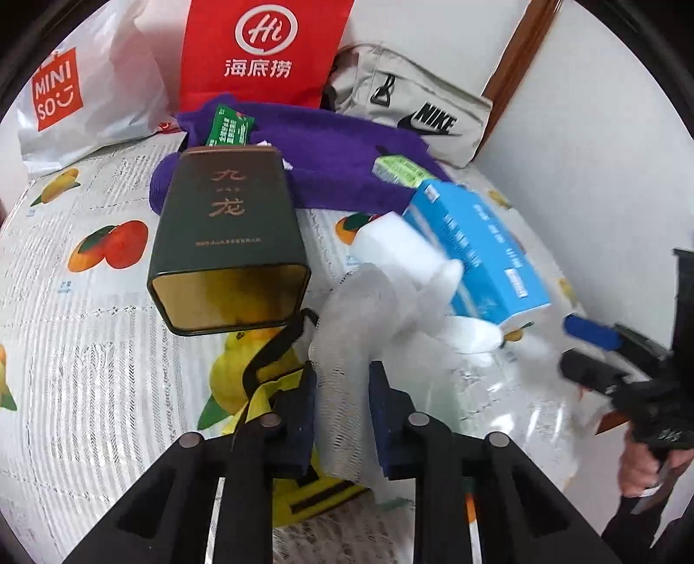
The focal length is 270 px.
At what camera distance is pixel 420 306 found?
15.7cm

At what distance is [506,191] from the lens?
1.939 feet

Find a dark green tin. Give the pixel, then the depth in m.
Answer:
(230, 243), 0.112 m

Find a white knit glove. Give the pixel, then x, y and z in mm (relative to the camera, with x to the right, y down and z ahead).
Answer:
(373, 313), at (14, 5, 119)

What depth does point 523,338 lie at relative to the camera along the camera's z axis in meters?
0.236

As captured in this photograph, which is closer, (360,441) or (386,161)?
(360,441)

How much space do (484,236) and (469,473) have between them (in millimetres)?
198

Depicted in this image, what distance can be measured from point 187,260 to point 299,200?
5.78 inches

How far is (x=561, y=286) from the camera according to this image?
35.0cm

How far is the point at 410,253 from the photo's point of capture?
20.1 cm

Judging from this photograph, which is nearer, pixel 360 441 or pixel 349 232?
pixel 360 441

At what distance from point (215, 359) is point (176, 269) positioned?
65mm

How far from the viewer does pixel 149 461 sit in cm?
9.4

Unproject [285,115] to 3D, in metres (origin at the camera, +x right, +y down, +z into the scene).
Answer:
(-0.083, -0.269, 0.311)

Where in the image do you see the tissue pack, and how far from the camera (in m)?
(473,247), 0.194 m

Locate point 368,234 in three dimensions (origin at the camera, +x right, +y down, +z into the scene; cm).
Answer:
(2.0, -5.2, 20.1)

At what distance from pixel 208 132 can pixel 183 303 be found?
230 mm

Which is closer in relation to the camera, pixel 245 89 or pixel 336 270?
pixel 336 270

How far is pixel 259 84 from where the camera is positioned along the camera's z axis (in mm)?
278

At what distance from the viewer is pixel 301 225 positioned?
0.732 feet
